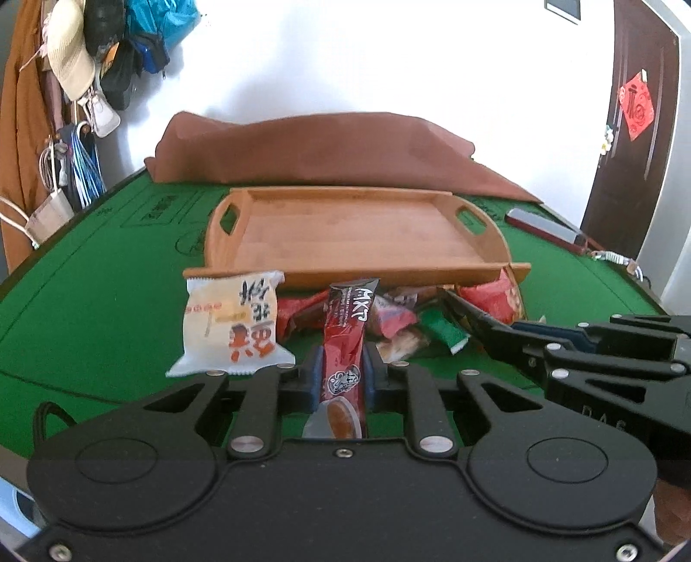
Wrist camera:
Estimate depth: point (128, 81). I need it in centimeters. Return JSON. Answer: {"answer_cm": 59.5}
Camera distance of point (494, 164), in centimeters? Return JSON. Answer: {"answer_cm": 111.9}
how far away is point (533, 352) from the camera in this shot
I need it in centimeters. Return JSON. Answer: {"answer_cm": 13.1}
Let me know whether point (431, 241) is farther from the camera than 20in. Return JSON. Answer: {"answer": false}
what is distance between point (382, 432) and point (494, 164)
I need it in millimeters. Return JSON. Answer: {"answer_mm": 1210}
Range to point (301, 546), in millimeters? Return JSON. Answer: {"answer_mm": 35}
